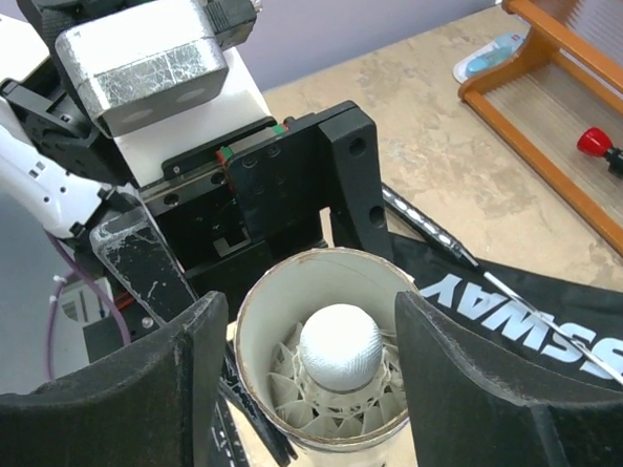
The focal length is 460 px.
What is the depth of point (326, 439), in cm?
14.6
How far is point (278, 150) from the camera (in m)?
0.179
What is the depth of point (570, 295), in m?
0.538
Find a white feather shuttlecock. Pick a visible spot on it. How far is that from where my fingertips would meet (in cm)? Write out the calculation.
Where the fingertips would meet: at (310, 298), depth ≈ 15.0 cm
White feather shuttlecock: at (330, 415), depth ≈ 15.3 cm
Forward = object depth - fingertip depth = 15.3 - 15.0 = 0.3 cm
Right of the fingertips ≈ 0.7 cm
Down from the fingertips ≈ 4.0 cm
Distance = √(forward² + right² + down²) = √(0.3² + 0.7² + 4.0²) = 4.1 cm
